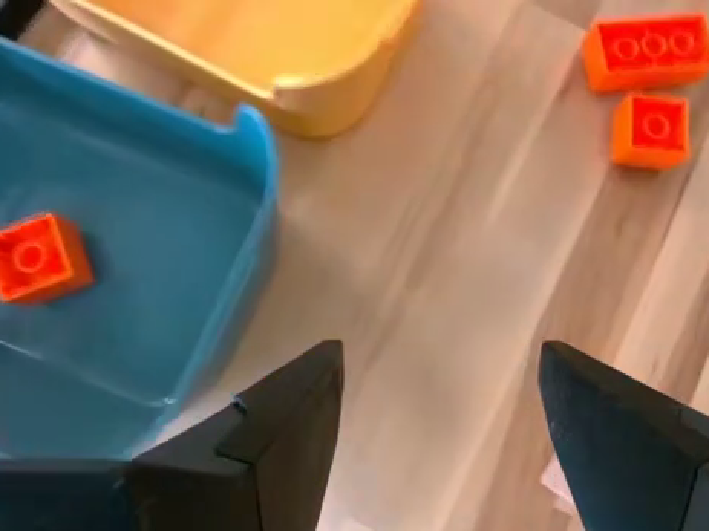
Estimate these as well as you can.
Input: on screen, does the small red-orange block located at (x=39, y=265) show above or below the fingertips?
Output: above
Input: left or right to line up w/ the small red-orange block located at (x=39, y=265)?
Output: left
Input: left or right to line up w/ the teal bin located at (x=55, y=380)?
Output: left
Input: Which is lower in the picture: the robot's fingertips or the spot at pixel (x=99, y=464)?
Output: the spot at pixel (x=99, y=464)
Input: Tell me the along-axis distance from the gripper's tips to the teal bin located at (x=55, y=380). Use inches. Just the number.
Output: 4.2
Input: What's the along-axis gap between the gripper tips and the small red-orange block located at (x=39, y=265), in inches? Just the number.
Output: 4.5
